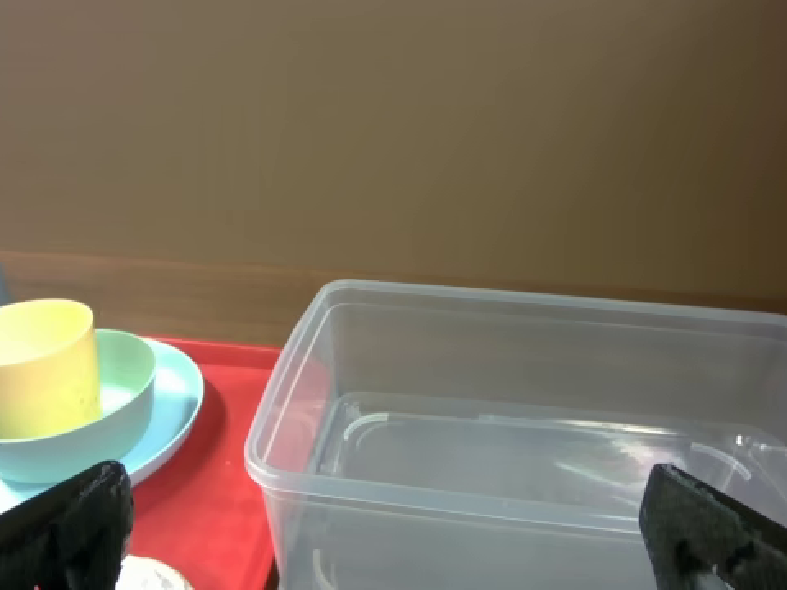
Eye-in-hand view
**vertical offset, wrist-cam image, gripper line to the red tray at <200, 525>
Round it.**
7 in down

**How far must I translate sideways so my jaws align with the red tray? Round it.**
4 in left

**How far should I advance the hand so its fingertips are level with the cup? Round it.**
7 in

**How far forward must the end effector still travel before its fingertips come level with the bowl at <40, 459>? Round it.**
6 in

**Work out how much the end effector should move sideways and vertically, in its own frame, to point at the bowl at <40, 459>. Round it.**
7 in left, then 5 in down

